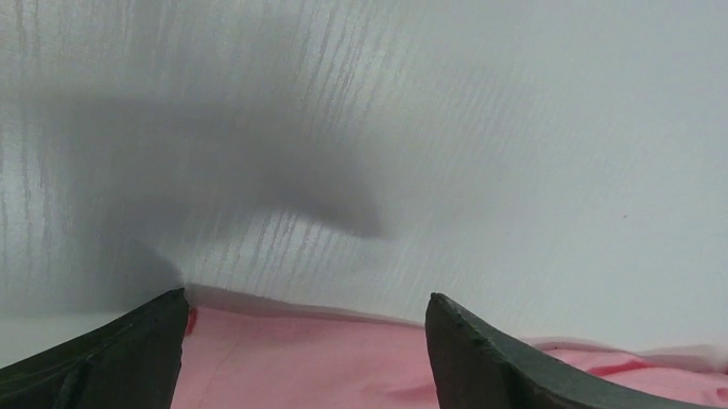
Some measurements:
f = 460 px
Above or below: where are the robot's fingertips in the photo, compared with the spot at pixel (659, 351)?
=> above
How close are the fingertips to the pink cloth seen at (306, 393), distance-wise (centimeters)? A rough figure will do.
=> 6cm
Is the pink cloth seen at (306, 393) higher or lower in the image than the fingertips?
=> lower
